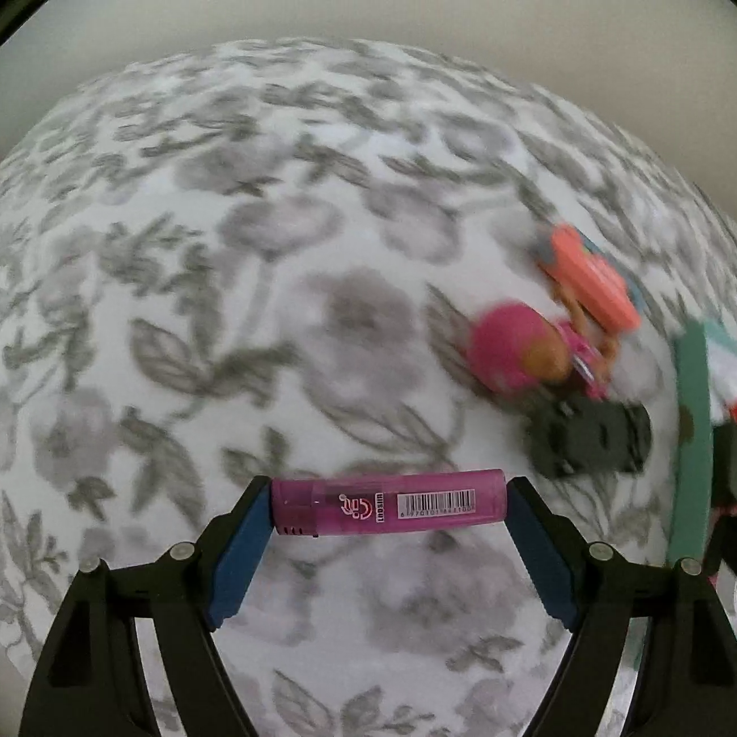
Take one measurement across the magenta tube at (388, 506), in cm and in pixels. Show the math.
Actual span ≈ 1.9 cm
Edges: (387, 476), (390, 532)
Span in pixels = √((390 - 387)² + (532 - 476)²) = 56 px
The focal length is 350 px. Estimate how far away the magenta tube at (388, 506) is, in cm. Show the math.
Distance from the camera = focal length · actual span / span in pixels = 350 · 1.9 / 56 = 11.9 cm
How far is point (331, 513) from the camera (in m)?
0.109
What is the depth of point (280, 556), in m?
0.128
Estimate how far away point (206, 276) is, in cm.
15.5
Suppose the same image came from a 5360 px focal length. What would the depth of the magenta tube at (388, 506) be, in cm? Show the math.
Distance from the camera = focal length · actual span / span in pixels = 5360 · 1.9 / 56 = 181.9 cm
